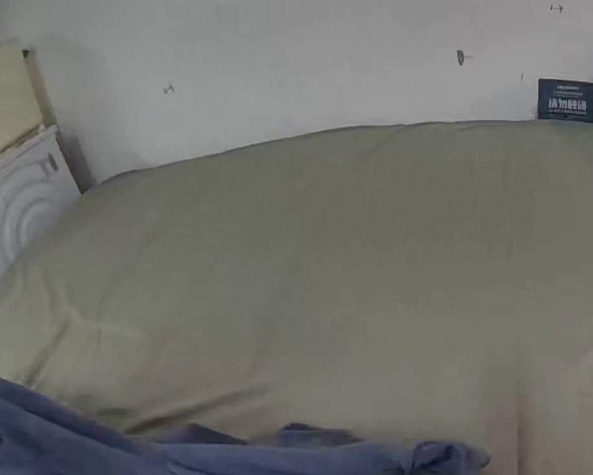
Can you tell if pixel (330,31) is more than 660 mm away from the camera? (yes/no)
Yes

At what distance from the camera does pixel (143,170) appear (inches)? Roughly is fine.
57

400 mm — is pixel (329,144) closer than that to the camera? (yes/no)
No

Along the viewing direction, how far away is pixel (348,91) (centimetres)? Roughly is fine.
106

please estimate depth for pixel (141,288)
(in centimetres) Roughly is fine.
57

